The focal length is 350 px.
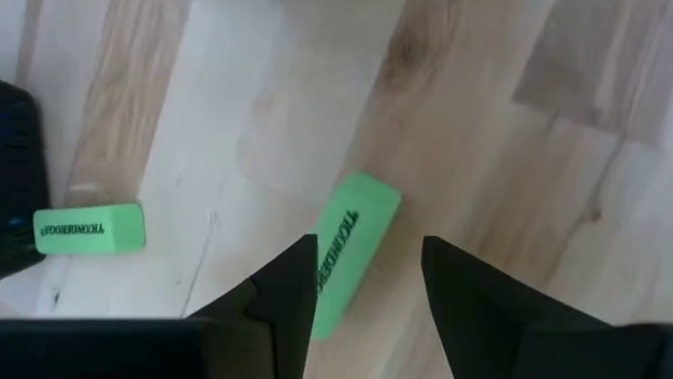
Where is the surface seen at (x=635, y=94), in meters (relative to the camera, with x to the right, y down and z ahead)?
(0.084, -0.027, 0.097)

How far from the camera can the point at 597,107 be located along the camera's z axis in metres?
0.10

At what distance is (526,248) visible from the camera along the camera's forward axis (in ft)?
0.35

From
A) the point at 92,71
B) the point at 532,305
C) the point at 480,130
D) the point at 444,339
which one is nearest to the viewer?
the point at 532,305

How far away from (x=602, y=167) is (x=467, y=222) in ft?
0.13

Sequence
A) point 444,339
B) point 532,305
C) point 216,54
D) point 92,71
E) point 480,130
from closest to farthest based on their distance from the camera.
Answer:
point 532,305 < point 444,339 < point 480,130 < point 216,54 < point 92,71

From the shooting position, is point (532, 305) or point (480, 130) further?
point (480, 130)

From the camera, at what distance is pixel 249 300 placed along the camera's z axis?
6.6 centimetres

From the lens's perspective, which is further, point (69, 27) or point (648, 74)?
point (69, 27)

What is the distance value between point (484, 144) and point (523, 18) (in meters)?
0.04

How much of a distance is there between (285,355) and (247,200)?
0.258ft

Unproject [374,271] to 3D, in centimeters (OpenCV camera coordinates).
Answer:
(1.4, 2.9, 12.3)

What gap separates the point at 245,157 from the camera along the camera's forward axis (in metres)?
0.14

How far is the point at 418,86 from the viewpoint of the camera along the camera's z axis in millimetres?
115

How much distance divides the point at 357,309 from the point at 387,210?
1.53 inches

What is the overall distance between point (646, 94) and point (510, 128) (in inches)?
1.40

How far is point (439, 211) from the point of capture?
0.12 metres

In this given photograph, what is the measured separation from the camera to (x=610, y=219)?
100mm

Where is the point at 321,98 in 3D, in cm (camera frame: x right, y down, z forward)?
(-0.5, -3.3, 12.6)

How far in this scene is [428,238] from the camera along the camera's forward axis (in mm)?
102

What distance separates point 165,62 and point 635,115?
0.553 feet

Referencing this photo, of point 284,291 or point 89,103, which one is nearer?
point 284,291

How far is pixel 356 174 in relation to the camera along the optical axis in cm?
12.2
